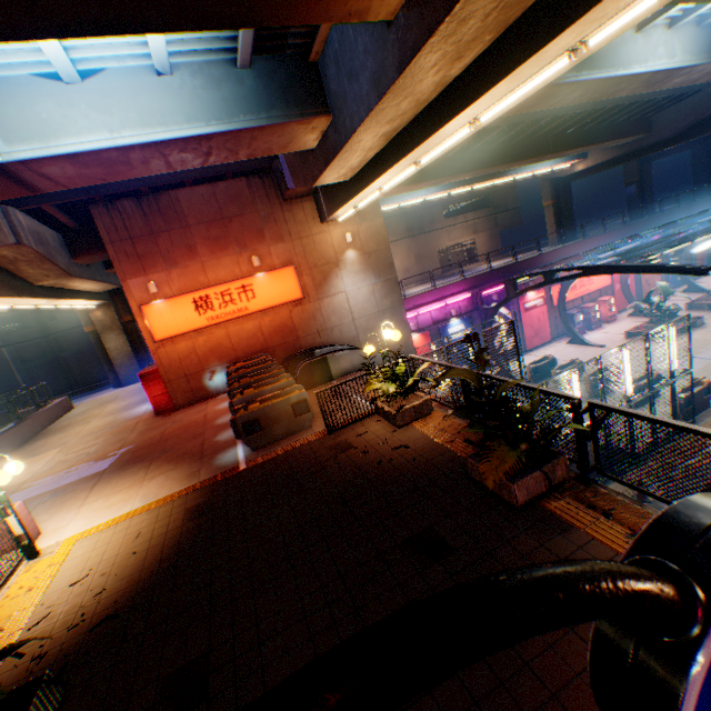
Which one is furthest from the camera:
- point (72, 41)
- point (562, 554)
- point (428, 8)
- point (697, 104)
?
point (697, 104)

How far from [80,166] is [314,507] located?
29.8 feet

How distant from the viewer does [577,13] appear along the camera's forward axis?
15.9 feet

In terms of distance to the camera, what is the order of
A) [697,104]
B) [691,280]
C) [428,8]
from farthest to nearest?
[691,280]
[697,104]
[428,8]

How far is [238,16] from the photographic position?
5.08 meters

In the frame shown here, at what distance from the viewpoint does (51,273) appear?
49.5 ft

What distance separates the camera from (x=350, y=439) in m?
8.57

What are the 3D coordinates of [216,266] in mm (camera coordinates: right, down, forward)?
(-6146, -3942, 15672)

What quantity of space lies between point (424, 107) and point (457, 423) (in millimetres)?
7156

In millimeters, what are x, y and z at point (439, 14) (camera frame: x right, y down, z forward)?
(1208, -4905, 5121)

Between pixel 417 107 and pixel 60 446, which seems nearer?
pixel 417 107

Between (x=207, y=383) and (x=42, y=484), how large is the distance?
21.2ft

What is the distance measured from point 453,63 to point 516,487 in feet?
23.9

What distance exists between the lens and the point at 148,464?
1053 cm

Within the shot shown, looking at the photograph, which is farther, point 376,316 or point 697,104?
point 697,104

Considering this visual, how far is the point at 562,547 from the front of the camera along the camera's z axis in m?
4.32

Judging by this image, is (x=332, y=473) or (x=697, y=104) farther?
(x=697, y=104)

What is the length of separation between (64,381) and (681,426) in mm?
46753

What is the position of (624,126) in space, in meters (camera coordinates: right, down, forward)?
(21.21, -18.06, 27.98)

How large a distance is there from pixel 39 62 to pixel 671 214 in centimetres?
4389

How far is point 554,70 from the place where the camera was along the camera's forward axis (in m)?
6.02

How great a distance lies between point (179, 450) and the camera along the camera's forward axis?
36.0 feet

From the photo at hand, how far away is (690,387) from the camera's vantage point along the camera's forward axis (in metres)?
14.8
